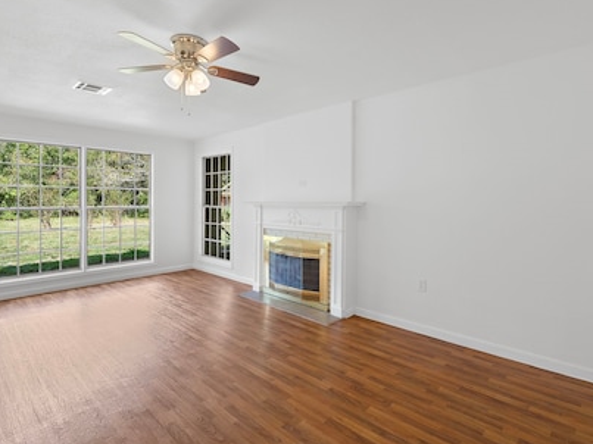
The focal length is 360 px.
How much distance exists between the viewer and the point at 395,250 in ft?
12.9

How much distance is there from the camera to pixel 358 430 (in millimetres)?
2209

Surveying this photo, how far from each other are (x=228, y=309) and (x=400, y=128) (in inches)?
117

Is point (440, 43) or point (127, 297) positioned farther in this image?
point (127, 297)

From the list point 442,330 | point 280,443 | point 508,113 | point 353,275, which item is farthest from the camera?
point 353,275

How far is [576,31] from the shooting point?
2.38 metres

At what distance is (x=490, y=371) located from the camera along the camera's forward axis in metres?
2.95

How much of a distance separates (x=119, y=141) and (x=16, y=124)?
1.37 meters

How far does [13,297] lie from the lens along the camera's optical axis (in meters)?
5.00

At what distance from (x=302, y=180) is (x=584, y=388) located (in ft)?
11.4

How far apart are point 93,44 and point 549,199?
376 cm

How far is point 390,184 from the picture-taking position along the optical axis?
3909 millimetres

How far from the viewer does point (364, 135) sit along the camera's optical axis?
4.12 meters

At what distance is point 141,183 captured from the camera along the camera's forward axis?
20.8 feet

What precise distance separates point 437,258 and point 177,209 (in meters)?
4.88

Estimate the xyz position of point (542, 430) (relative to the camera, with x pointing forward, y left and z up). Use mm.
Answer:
(2210, -1472, -1233)

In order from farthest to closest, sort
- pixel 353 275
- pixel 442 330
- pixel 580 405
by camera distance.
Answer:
pixel 353 275, pixel 442 330, pixel 580 405

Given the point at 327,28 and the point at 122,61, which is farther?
the point at 122,61

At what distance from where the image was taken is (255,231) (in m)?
5.54

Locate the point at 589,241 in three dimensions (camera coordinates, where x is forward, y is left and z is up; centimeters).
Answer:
(270, -223, -14)

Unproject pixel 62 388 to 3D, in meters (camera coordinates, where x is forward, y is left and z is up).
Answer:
(2.67, 1.68, -1.19)

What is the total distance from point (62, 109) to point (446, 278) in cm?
500

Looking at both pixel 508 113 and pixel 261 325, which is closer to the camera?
pixel 508 113
